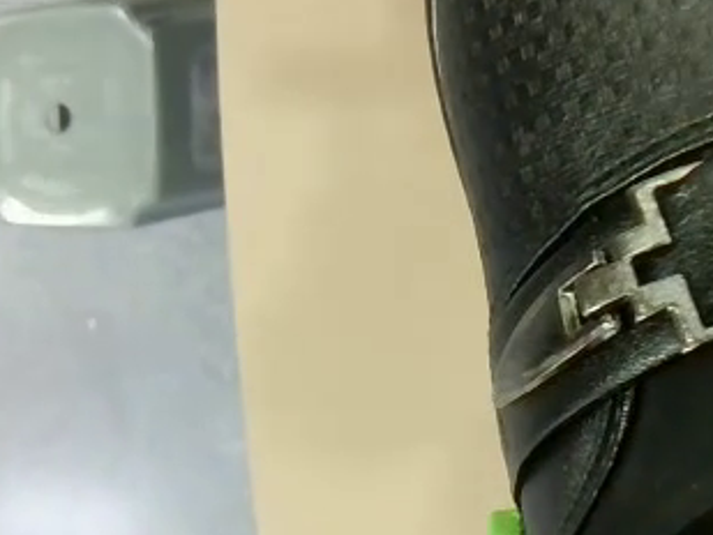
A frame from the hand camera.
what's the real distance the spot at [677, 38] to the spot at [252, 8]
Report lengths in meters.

about 0.313 m

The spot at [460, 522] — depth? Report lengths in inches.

about 17.4 in

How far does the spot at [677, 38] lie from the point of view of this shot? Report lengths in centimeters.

about 10.4 cm

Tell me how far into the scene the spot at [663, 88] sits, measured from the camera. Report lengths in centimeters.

about 10.4 cm

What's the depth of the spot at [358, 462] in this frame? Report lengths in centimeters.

about 44.2 cm

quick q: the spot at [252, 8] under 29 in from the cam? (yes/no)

yes

